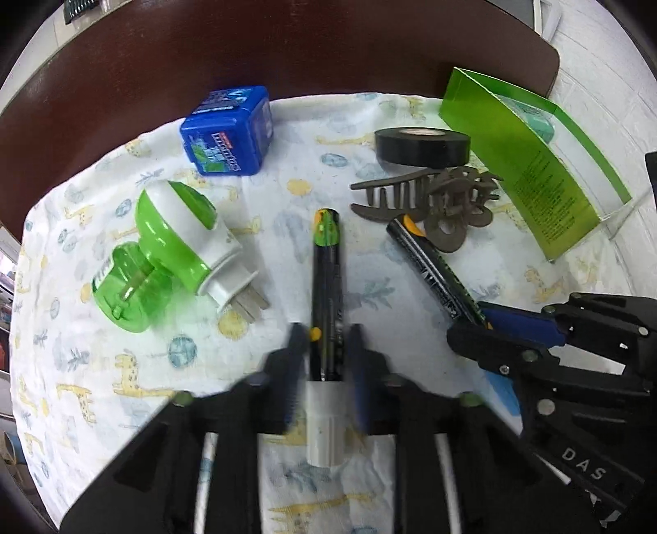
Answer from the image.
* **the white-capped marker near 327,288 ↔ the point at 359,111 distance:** 7 inches.
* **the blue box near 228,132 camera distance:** 5 inches.
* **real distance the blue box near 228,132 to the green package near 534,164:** 9 inches.
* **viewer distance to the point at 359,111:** 8 inches.
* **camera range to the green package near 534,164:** 6 inches.
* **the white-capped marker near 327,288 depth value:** 5 inches.
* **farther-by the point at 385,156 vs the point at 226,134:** 1 inch.
